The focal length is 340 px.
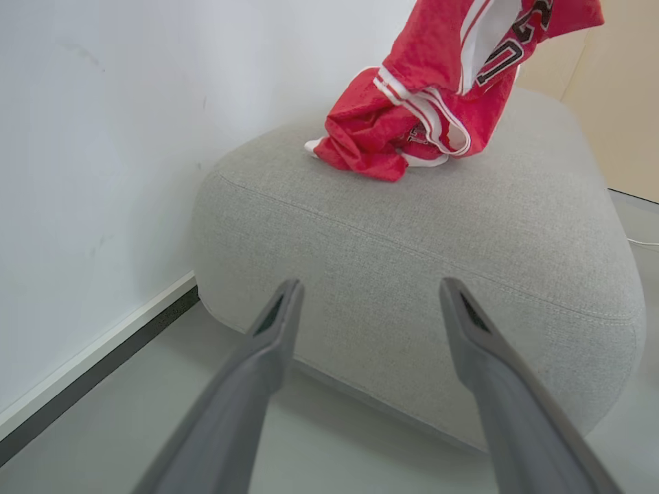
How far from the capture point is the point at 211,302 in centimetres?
50.0

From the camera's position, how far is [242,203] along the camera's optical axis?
1.326 feet

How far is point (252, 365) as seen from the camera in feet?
0.24

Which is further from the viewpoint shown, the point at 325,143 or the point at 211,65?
the point at 211,65

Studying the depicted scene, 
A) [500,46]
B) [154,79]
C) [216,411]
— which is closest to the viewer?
[216,411]

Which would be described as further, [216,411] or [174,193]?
[174,193]

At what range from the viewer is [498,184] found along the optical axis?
39.3cm

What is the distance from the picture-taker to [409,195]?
375 millimetres

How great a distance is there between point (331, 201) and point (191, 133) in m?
0.30

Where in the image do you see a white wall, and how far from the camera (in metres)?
(60, 138), 0.386 metres

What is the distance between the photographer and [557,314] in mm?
294

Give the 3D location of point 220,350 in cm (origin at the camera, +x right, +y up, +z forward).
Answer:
(-19.0, -18.2, 59.6)

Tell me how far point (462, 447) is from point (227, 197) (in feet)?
1.58

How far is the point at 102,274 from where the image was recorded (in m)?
0.49

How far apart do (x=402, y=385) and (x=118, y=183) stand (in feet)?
1.47

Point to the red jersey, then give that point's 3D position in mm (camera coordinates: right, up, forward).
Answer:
(473, 41), at (117, 168, 265)

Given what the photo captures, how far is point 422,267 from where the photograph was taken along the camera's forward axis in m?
0.33

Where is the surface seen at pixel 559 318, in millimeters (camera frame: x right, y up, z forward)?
(218, -67, 293)

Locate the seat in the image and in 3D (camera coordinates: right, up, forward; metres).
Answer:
[438, 226], at (0.116, 0.021, 0.345)

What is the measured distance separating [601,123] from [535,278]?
1.42 metres
